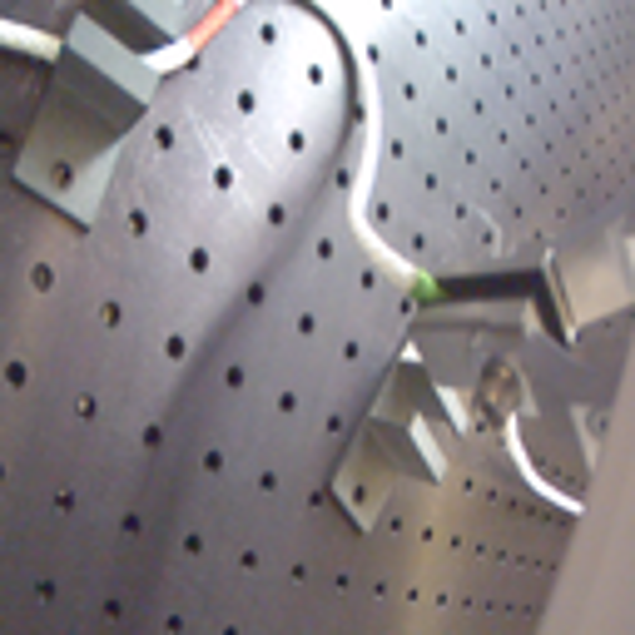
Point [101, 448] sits 163 millimeters from the camera.
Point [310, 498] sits 219 millimeters from the camera.
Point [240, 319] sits 193 millimeters from the camera.
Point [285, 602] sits 207 millimeters from the camera.
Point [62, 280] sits 154 millimeters from the camera.
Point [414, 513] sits 250 millimeters from the camera.
